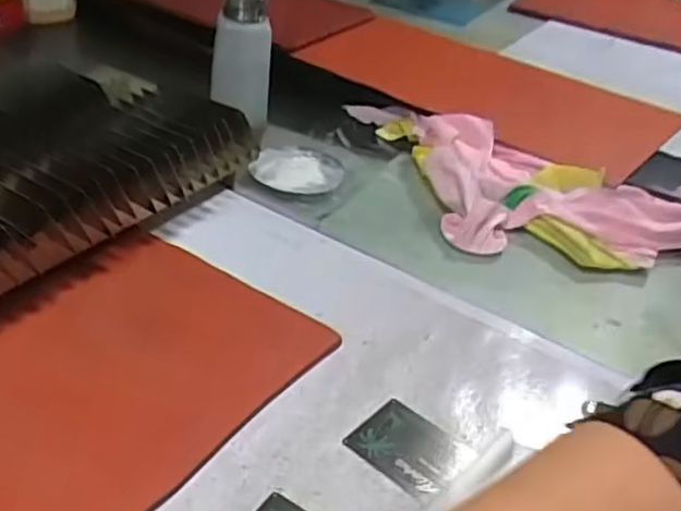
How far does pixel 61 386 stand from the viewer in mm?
388

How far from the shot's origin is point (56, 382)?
1.275 ft

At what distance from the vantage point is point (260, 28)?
657 millimetres

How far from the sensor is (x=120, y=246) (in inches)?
20.03

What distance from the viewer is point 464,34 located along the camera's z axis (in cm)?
95.0

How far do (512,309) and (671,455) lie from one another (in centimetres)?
24.1

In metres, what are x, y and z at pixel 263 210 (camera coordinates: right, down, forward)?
(-0.063, -0.036, 0.592)

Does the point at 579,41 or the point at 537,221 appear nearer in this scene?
the point at 537,221

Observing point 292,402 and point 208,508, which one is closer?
point 208,508

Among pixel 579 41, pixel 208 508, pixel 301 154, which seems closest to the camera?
pixel 208 508

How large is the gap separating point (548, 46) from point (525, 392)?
626 mm

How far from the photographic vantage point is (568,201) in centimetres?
61.9

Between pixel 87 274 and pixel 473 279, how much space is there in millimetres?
279

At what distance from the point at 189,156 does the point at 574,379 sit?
0.297 m

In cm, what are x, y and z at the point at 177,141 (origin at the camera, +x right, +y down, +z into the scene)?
(-11.4, -7.9, 50.1)

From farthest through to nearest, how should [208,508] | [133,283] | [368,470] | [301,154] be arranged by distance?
1. [301,154]
2. [133,283]
3. [368,470]
4. [208,508]

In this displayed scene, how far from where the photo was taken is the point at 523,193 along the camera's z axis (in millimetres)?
617

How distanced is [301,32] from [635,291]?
2.306ft

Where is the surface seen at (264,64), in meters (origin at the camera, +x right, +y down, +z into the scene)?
(-0.072, -0.178, 0.682)

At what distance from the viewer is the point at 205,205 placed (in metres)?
0.584

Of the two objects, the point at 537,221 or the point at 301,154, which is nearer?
the point at 537,221

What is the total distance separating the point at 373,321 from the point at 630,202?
0.283m

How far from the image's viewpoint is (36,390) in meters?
0.384
